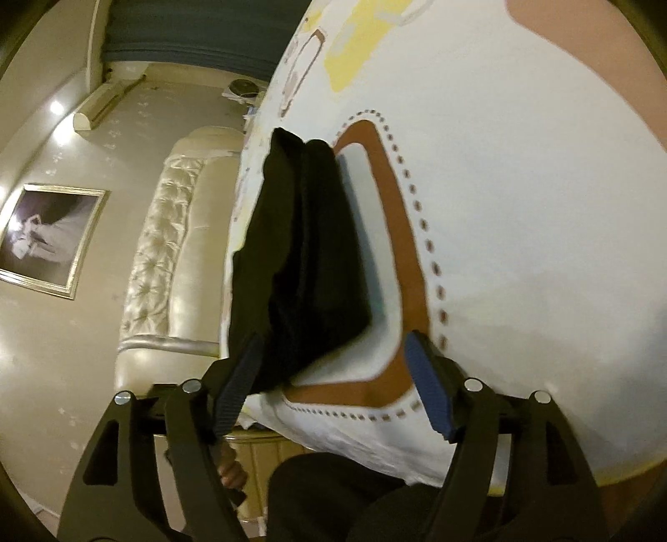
- Find the depth of the pants located at (300, 259). Give it in centimeters. Digits only.
= 15.9
- How much greater is the camera distance to the tufted headboard located at (166, 249) than to the surface at (177, 337) in centimeters? Digits only.
= 21.0
- Distance from camera: which is greater, the surface at (465, 370) or the surface at (188, 212)?
= surface at (188, 212)
- Is the surface at (204, 72) nearer the camera than the surface at (429, 221) is? Write 1 for yes and 0 for no.
= 0
- Can you tell how far the surface at (388, 460) is from the camera in centimeters? Digits only.
= 13.5
- the depth at the surface at (145, 333) in centimeters? Digits only.
= 97.4
- In the actual world, the tufted headboard located at (166, 249) is how far from the pants located at (300, 259) in centimeters? Digits only.
= 139.4
